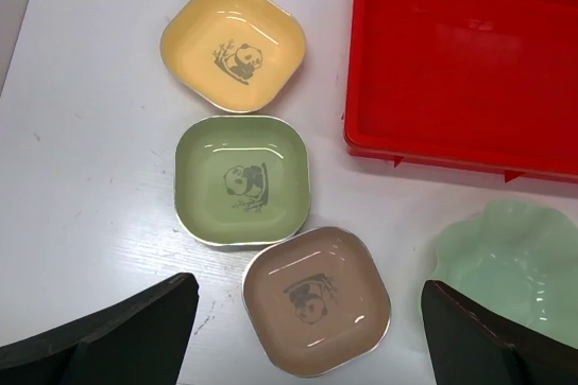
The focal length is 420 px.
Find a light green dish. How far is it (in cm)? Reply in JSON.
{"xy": [242, 181], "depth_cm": 47.8}
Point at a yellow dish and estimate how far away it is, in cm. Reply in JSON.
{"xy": [233, 46], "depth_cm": 49.9}
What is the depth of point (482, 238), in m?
0.482
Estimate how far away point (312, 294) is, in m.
0.470
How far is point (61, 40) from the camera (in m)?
0.474
